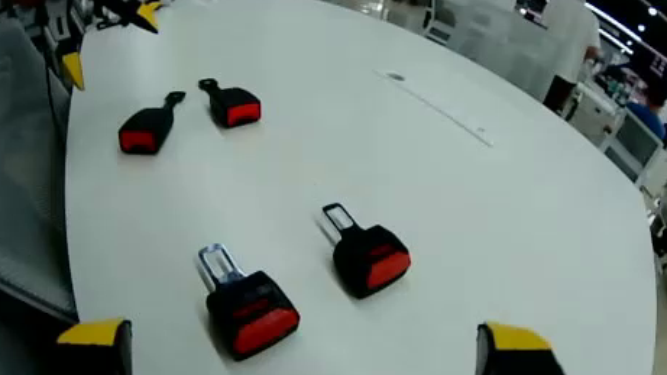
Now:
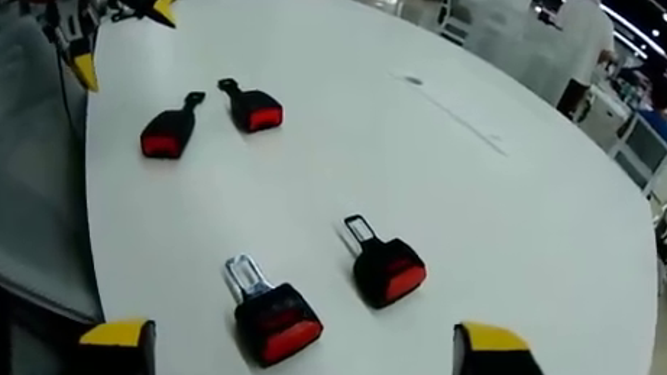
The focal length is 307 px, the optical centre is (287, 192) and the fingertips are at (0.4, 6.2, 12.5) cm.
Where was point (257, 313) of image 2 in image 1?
[229, 302]
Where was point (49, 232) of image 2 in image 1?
[28, 227]
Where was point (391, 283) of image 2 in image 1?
[372, 270]
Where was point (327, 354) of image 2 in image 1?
[305, 344]
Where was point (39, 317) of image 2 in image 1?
[18, 313]
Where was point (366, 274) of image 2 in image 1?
[346, 262]
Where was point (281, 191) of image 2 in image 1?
[259, 184]
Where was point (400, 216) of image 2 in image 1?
[381, 205]
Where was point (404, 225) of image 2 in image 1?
[388, 213]
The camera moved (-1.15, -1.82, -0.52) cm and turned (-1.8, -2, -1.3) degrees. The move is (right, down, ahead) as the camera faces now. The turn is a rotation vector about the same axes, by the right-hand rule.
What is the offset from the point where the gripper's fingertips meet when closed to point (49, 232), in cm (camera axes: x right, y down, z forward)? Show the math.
In image 1: (28, 227)
Lens distortion: too large to triangulate
Depth ≈ 21.9 cm
Right of the camera ≈ -22.0 cm
Down from the camera ≈ 3.7 cm
Offset = (right, down, depth) - fingertips = (-22.0, 3.7, 21.9) - (0.4, 6.2, 12.5) = (-22.4, -2.5, 9.4) cm
Between the fingers? no
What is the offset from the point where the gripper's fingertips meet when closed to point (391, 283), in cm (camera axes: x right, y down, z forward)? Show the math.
In image 1: (372, 270)
Lens distortion: too large to triangulate
Depth ≈ 21.6 cm
Right of the camera ≈ 7.9 cm
Down from the camera ≈ 6.9 cm
Offset = (right, down, depth) - fingertips = (7.9, 6.9, 21.6) - (0.4, 6.2, 12.5) = (7.5, 0.7, 9.1) cm
Between the fingers? no
